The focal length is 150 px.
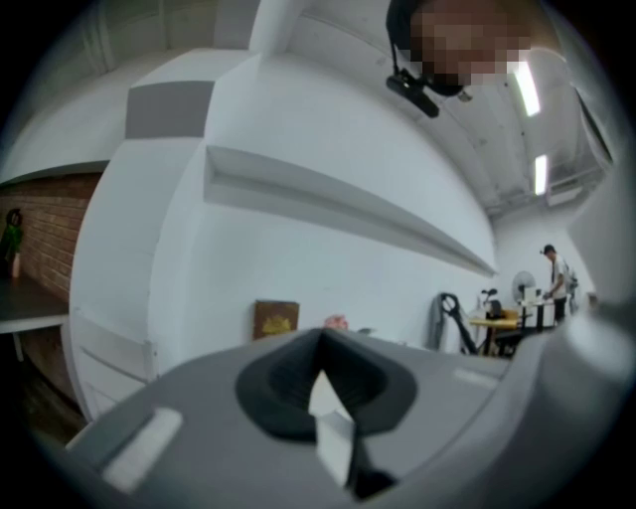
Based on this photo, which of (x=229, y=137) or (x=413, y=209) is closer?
(x=229, y=137)

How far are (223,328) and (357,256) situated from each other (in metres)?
0.650

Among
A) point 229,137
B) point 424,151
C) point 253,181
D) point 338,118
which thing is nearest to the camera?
point 229,137

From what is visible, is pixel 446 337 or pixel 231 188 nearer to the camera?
pixel 231 188

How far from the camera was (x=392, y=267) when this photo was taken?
2.671 ft

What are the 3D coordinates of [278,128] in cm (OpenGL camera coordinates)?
(-16.5, 51.7, -49.7)

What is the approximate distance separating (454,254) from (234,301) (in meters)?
1.908

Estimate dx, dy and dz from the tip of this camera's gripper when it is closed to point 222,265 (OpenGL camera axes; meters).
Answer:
(-0.360, 0.011, -0.378)

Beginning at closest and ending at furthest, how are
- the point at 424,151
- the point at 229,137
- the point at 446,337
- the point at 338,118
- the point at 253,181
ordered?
1. the point at 229,137
2. the point at 253,181
3. the point at 338,118
4. the point at 446,337
5. the point at 424,151

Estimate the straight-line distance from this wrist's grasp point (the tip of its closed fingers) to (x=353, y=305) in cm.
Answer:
61.0

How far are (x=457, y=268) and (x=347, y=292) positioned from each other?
145.6 cm

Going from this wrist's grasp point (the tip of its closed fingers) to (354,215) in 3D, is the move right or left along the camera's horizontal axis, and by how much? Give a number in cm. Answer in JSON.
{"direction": "right", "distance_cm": 17.9}

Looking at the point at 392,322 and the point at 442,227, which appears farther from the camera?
the point at 442,227

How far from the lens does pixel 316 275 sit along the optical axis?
24.60 inches

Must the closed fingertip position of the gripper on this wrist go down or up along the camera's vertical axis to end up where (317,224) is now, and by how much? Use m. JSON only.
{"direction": "up", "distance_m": 0.191}

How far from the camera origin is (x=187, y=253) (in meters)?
0.425

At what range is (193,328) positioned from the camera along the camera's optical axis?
15.91 inches

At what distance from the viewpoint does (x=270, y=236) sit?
1.899 ft

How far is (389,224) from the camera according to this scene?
0.872m

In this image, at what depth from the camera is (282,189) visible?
634mm

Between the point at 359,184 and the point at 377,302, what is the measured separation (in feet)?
1.914

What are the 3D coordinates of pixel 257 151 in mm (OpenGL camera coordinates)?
(-217, 365, -448)

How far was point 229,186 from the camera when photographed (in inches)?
21.29

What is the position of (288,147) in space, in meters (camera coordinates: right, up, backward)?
(-0.117, 0.411, -0.499)

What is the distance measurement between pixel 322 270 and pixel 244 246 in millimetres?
331

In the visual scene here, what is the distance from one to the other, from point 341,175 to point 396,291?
686 millimetres

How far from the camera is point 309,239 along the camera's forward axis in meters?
0.643
